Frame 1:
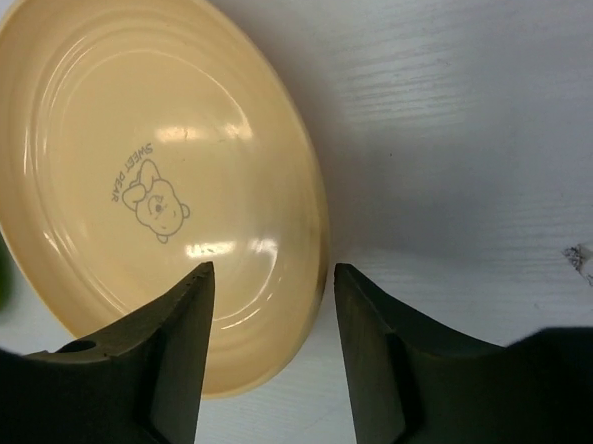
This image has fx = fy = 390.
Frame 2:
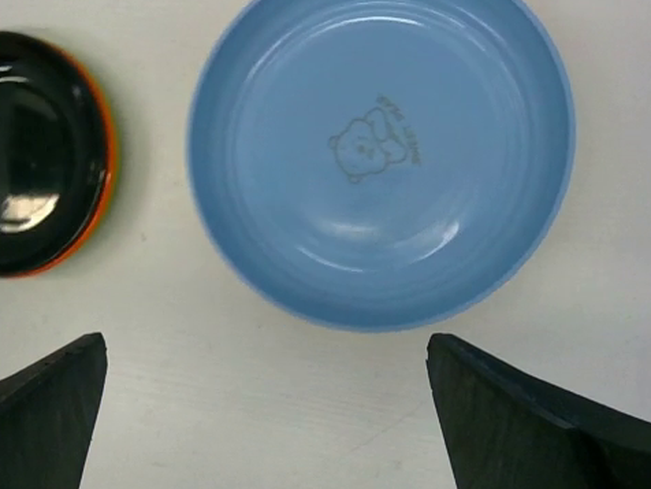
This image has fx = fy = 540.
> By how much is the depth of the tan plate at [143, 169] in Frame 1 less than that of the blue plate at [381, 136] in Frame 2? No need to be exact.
0.10 meters
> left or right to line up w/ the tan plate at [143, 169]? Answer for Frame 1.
left
